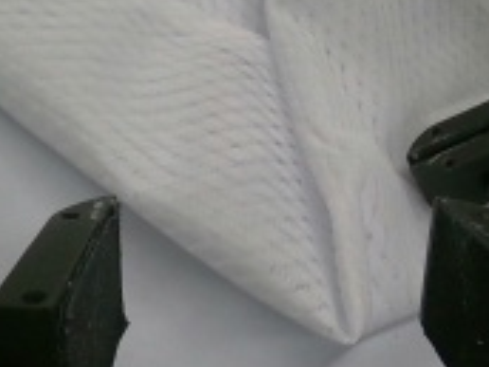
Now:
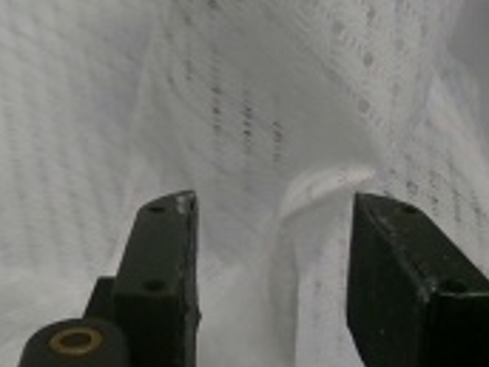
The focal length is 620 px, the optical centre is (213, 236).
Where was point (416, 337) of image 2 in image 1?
on the gripper
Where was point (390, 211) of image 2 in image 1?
on the gripper
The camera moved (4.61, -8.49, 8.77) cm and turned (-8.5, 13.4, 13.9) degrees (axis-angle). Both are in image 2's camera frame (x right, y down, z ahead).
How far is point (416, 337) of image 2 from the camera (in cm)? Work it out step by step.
In image 1: it moves with the camera, so can't triangulate
Depth ≈ 7.8 cm
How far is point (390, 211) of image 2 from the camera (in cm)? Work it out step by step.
In image 1: it moves with the camera, so can't triangulate
Depth ≈ 10.0 cm
